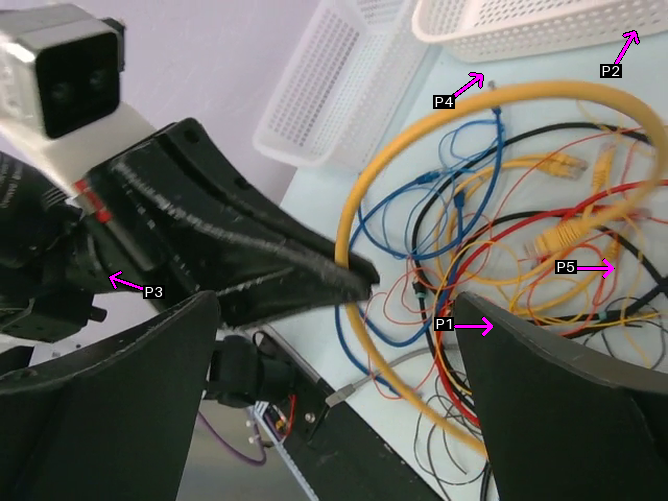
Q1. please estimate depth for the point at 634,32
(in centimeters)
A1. roughly 41.3 cm

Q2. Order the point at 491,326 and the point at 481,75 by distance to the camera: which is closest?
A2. the point at 491,326

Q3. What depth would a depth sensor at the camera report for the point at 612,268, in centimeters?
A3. roughly 37.1 cm

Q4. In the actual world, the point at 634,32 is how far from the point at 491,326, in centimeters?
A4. roughly 46.7 cm

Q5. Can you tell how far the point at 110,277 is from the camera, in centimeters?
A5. roughly 21.2 cm

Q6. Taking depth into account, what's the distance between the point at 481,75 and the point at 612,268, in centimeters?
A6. roughly 32.5 cm

